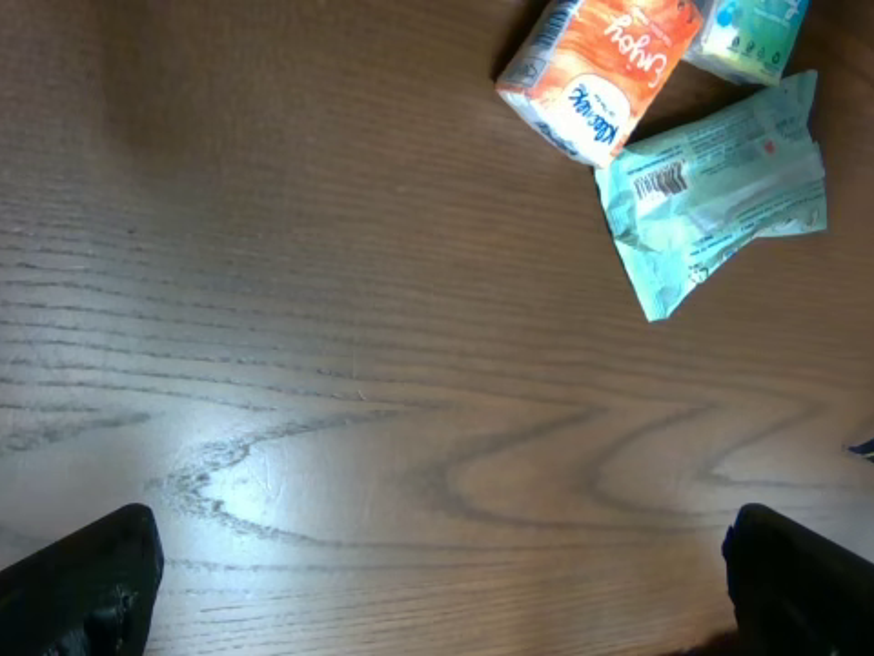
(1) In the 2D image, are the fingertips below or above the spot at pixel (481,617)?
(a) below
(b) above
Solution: (b) above
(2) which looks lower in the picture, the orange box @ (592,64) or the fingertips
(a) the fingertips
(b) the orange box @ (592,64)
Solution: (a) the fingertips
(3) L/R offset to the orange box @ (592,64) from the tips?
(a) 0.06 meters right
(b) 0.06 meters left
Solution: (a) 0.06 meters right
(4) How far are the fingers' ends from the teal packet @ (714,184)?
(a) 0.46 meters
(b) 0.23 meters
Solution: (b) 0.23 meters
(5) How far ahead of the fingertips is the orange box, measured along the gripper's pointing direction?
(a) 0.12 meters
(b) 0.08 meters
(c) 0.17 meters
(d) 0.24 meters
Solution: (c) 0.17 meters
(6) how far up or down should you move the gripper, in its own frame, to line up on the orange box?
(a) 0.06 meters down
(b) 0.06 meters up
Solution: (b) 0.06 meters up
